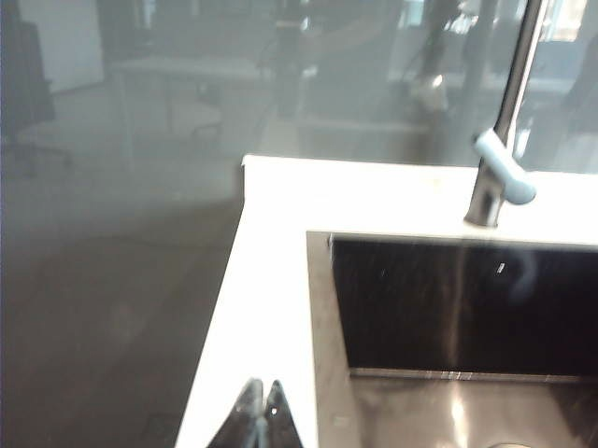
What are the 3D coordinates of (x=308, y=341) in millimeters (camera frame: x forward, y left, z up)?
(328, -1, -90)

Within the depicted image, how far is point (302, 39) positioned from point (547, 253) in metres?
0.409

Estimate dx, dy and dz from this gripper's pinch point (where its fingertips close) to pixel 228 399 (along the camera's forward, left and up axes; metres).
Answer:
(0.177, 0.041, -0.074)

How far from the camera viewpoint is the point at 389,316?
1.804 feet

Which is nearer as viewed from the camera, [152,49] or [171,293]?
[152,49]

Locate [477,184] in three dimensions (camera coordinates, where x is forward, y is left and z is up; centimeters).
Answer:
(55.4, -22.3, 5.3)

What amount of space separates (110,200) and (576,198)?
0.699m

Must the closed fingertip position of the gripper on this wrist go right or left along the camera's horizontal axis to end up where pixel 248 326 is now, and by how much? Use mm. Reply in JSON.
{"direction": "left", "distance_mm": 38}

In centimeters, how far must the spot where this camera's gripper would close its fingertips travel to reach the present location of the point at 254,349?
23.1

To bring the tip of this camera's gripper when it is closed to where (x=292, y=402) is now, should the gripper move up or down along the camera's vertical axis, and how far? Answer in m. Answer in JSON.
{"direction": "down", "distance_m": 0.075}

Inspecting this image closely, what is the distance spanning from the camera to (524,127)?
0.616 meters

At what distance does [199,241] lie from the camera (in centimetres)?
66.5

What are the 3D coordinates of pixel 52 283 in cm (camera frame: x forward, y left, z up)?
(68.5, 40.8, -9.4)

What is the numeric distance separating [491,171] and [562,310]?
0.693 ft

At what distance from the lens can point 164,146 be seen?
602 mm

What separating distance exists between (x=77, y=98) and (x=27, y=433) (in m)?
0.667

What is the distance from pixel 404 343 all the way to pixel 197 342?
0.372 m

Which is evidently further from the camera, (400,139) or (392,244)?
(400,139)

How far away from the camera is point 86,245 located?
0.661 m

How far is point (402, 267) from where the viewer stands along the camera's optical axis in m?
0.521

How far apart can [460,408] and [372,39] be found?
488 millimetres

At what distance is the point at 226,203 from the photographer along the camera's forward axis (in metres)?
0.642

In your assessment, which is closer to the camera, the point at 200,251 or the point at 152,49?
the point at 152,49

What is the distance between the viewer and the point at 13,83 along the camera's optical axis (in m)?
0.556

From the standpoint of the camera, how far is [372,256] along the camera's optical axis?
51.4cm
